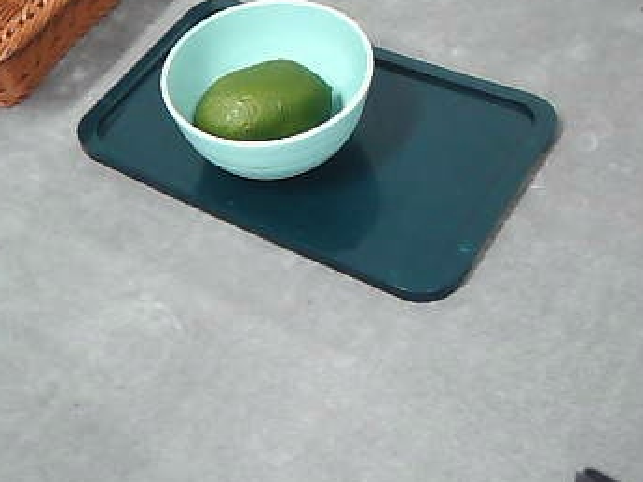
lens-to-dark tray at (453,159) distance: 504 millimeters
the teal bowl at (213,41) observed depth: 510 millimeters
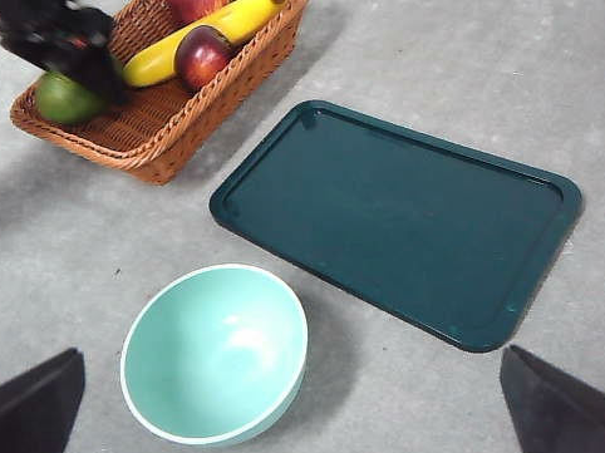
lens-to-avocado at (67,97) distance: 530 millimeters
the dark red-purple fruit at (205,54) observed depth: 533 millimeters
